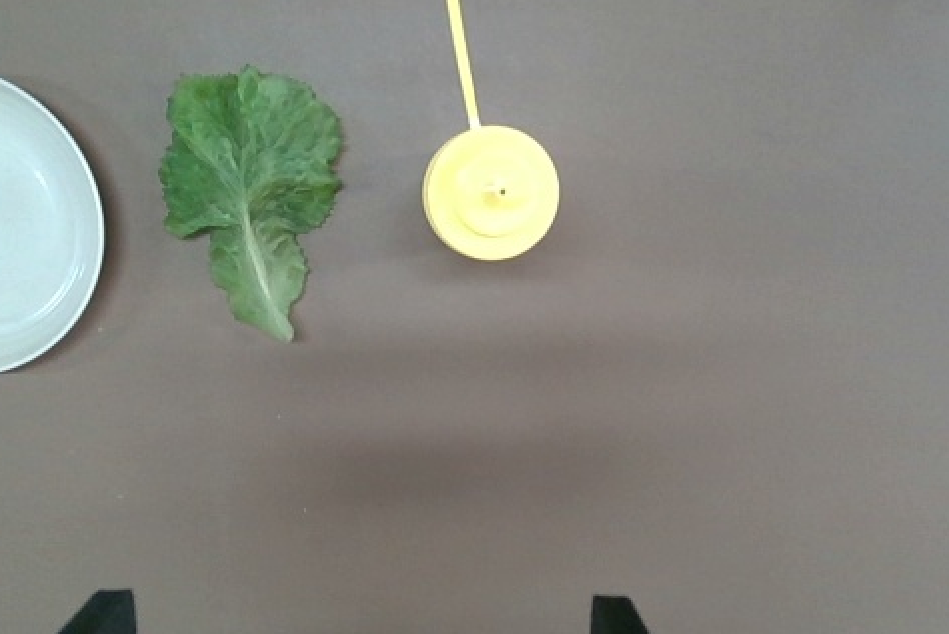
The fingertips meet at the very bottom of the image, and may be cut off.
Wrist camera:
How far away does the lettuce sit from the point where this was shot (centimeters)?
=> 49.4
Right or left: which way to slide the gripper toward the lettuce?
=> left
